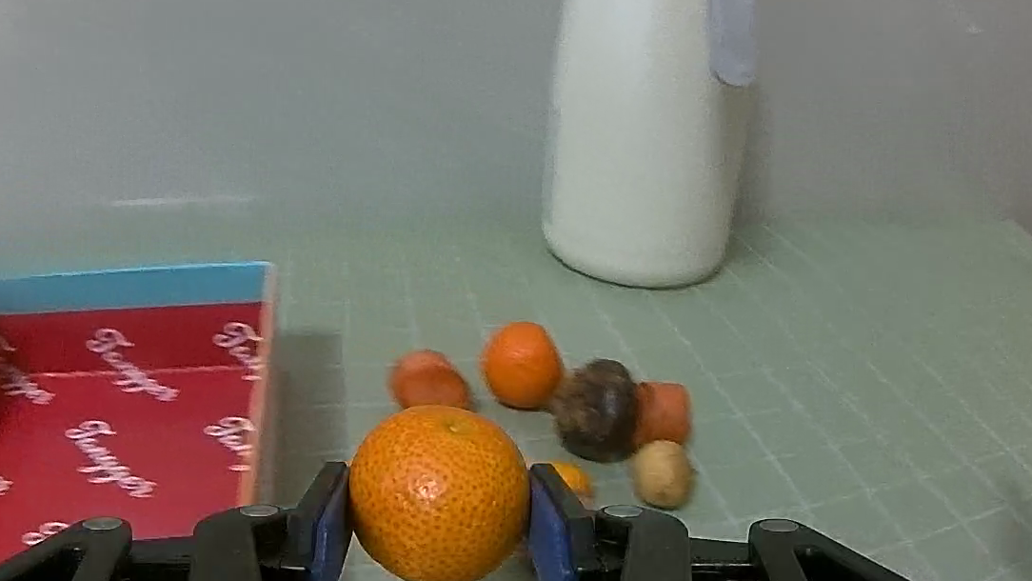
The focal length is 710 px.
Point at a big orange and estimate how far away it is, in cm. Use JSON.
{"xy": [438, 493], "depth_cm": 12.3}
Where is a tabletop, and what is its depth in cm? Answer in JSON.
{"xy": [868, 395], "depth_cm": 33.1}
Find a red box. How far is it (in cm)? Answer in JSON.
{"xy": [59, 442], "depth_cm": 29.0}
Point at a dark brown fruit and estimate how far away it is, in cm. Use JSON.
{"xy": [595, 410], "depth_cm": 28.2}
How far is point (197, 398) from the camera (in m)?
0.33
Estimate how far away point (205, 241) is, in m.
0.51
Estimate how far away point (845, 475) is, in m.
0.28
